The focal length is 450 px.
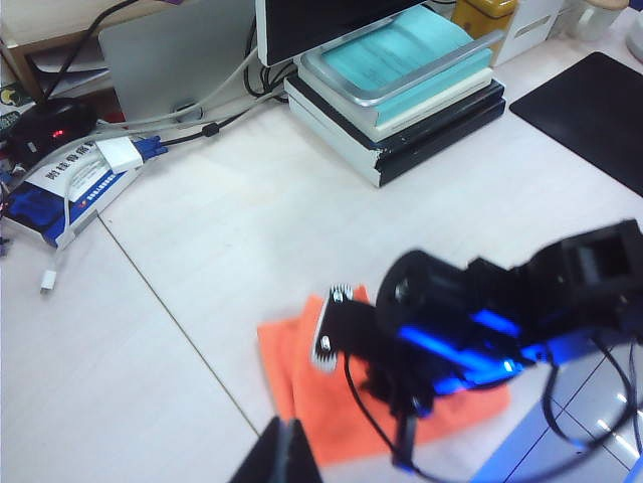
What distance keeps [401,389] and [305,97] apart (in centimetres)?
46.3

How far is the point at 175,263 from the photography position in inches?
21.53

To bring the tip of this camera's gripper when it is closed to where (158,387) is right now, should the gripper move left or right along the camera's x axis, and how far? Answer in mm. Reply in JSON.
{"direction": "left", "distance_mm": 163}

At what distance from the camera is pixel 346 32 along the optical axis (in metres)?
0.539

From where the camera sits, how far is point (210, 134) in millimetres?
663

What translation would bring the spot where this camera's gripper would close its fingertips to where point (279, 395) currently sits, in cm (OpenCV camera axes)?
(-4.1, 11.6, 36.5)

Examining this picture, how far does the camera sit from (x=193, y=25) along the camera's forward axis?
0.601 meters

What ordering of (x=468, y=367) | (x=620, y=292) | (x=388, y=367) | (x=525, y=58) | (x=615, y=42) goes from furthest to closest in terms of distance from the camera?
(x=615, y=42)
(x=525, y=58)
(x=388, y=367)
(x=468, y=367)
(x=620, y=292)

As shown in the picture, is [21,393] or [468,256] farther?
[468,256]

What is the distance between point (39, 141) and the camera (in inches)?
22.63

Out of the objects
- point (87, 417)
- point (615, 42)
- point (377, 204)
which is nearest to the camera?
point (87, 417)

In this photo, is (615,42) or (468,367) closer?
(468,367)

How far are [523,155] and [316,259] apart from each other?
0.391 metres

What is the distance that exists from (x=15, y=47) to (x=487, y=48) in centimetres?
65.4

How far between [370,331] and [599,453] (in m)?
1.147

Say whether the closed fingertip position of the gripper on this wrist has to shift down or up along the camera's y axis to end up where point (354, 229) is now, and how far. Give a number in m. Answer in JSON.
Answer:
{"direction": "up", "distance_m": 0.055}

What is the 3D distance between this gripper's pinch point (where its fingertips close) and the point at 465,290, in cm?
21.0

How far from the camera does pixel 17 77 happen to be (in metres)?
0.599

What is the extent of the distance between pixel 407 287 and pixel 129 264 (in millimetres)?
377

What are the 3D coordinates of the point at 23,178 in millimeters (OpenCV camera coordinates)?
(-382, -80, 572)

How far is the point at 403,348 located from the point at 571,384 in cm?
113.9

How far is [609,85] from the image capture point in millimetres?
860

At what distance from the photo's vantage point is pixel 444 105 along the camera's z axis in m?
0.691

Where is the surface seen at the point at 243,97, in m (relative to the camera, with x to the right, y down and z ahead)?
(-0.138, -0.232, 0.728)

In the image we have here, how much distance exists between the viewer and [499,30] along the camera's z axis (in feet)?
2.443

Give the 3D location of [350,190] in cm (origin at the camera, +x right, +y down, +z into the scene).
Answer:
(2.8, -7.4, 64.4)

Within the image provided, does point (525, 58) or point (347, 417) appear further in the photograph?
point (525, 58)
